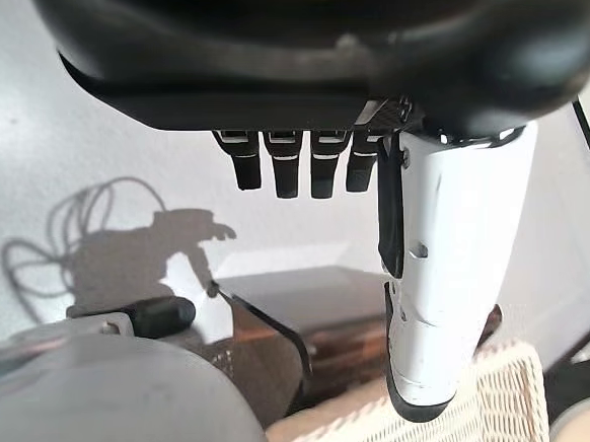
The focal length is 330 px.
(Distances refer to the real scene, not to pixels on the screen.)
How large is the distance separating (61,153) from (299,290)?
48.1cm

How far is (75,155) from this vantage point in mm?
559

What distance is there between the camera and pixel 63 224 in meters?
0.539

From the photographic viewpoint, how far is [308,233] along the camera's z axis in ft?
2.288

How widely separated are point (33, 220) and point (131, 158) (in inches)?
6.79

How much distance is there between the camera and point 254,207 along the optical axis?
2.168 ft

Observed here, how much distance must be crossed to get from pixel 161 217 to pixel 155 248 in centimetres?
5.6

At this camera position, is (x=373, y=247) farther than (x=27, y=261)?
Yes

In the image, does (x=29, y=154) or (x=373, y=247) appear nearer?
(x=29, y=154)

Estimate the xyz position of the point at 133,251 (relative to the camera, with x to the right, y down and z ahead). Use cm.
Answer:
(-27.4, 5.2, 57.1)

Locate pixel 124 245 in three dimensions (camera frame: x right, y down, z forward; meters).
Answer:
(-0.288, 0.042, 0.567)

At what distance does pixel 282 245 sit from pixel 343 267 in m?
0.148

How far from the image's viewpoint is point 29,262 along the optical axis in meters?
0.515

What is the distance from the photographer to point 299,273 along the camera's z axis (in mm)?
677

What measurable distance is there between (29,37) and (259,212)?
481mm

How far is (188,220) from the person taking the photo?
61.1cm

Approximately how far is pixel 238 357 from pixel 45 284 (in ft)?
1.085

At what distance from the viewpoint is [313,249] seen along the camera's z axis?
0.696m

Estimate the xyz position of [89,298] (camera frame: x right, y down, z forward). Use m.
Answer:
(-0.326, 0.123, 0.538)

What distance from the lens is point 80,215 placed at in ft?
1.803
